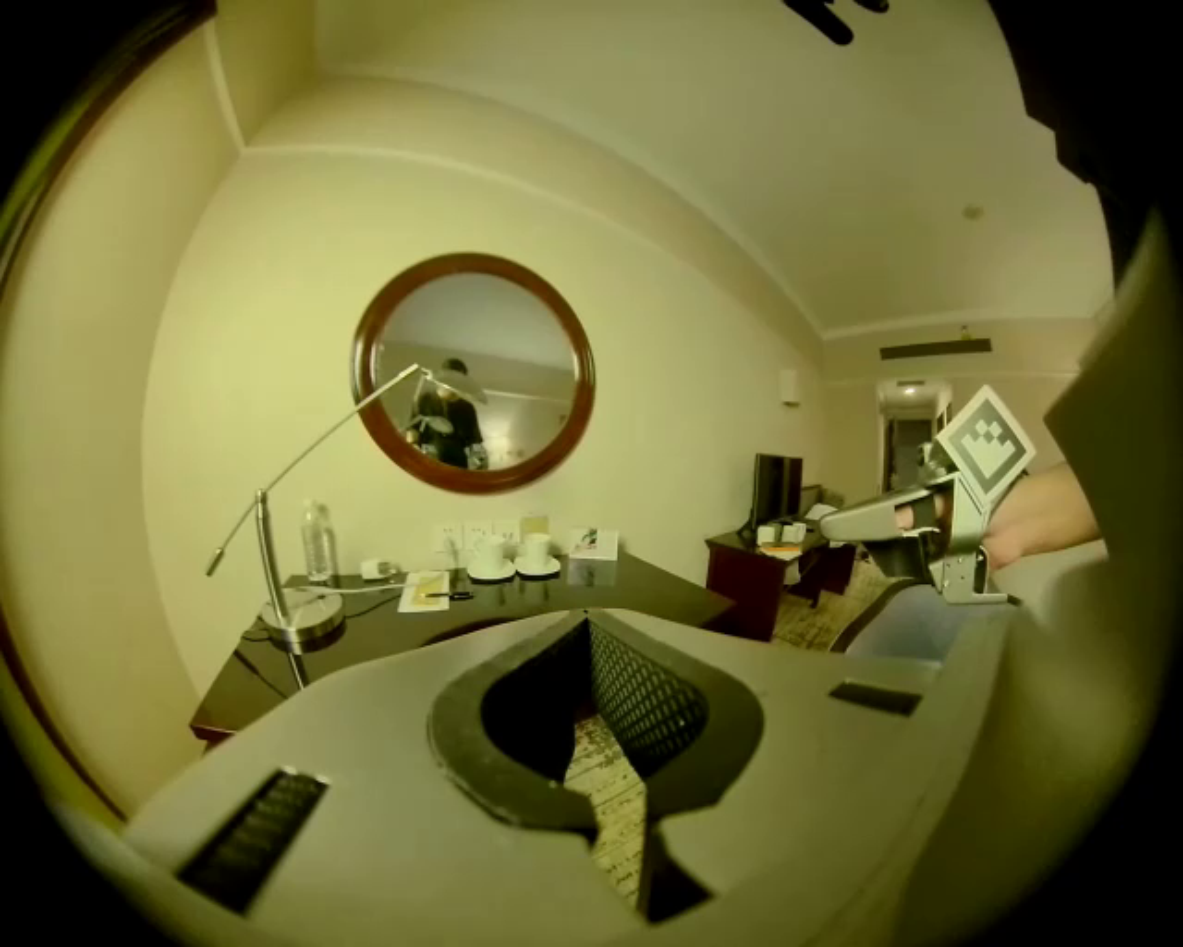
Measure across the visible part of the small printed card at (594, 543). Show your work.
Actual size: about 16.5 cm
Endpoints: (570, 543), (616, 543)
Size in the image = 616 - 570 = 46 px
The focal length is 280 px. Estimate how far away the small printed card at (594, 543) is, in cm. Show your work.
Depth = focal length * actual size / size in the image = 280 * 16.5 / 46 = 100.4 cm
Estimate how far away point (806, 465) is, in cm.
233.9
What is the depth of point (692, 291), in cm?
135.3
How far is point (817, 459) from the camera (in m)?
2.56
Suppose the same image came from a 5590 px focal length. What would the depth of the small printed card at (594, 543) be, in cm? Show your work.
Depth = focal length * actual size / size in the image = 5590 * 16.5 / 46 = 2005.1 cm
